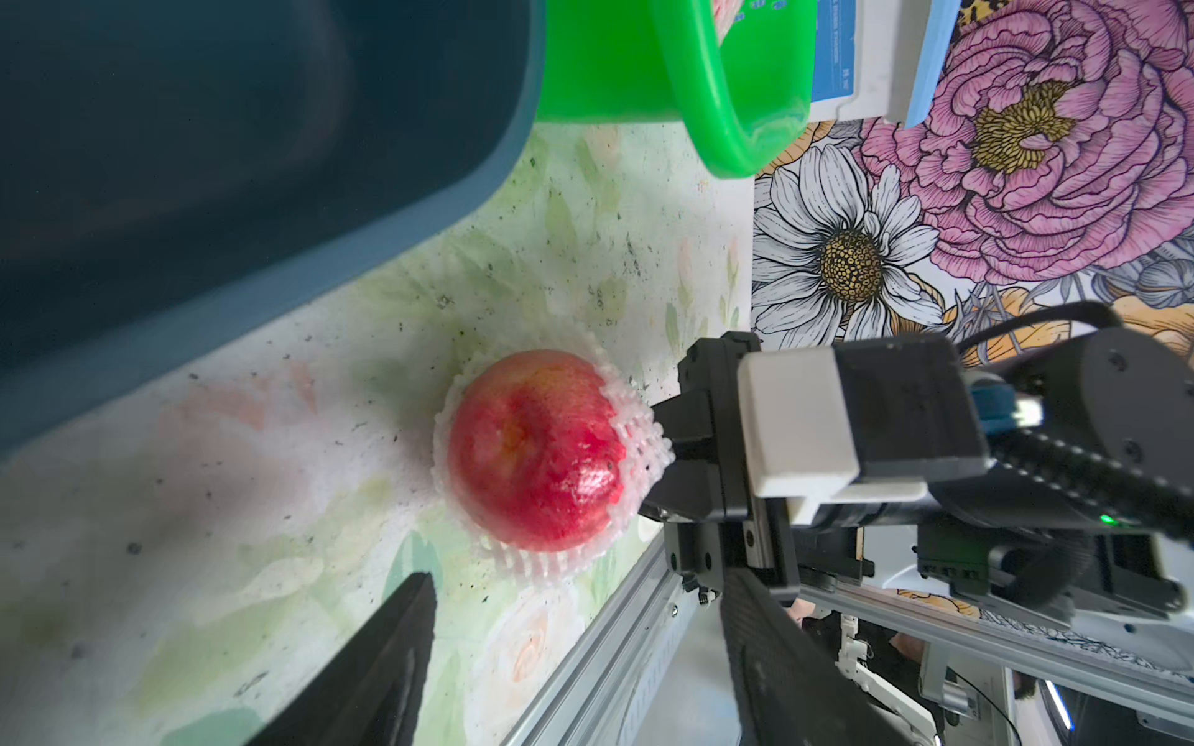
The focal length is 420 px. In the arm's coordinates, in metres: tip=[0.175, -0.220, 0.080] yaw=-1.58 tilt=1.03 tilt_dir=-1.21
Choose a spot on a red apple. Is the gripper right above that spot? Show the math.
Red apple: pixel (536, 452)
Spot straight below the gripper: (387, 505)
Gap right in the image ≈ 0.018 m
Gap up in the image ≈ 0.021 m
Image right, in the arm's axes = (cos(yaw), sin(yaw)) = (cos(-1.58), sin(-1.58)) = (-0.009, -1.000)
Image up, in the arm's axes = (-sin(yaw), cos(yaw)) = (1.000, -0.009)
Move = gap right · image right + gap up · image up = 0.018 · (-0.009, -1.000) + 0.021 · (1.000, -0.009) = (0.021, -0.018) m
Goal = tip + move = (0.175, -0.220) + (0.021, -0.018) = (0.196, -0.238) m
Length of the move = √(0.021² + (-0.018)²) = 0.028 m
Lined up (within 0.02 m)? 0.028 ≥ 0.02, so no
